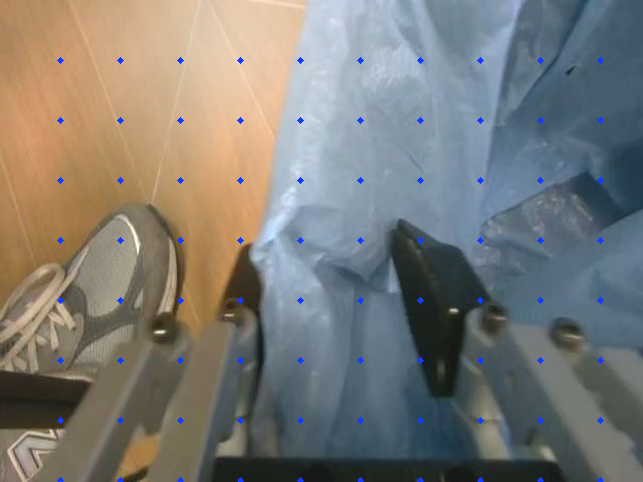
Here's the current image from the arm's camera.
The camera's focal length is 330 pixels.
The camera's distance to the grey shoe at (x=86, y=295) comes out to 10.4 inches.
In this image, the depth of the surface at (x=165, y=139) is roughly 13.1 inches.
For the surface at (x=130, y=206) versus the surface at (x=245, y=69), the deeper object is the surface at (x=245, y=69).
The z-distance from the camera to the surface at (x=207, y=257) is 12.4 inches.
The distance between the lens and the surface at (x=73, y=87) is 14.0 inches.
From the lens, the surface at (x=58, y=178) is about 13.7 inches away.
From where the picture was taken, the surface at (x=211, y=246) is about 12.4 inches away.
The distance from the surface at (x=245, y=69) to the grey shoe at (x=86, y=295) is 8.3 inches.
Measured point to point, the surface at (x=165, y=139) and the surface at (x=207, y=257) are 4.2 inches apart.
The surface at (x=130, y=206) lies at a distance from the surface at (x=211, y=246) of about 2.9 inches.
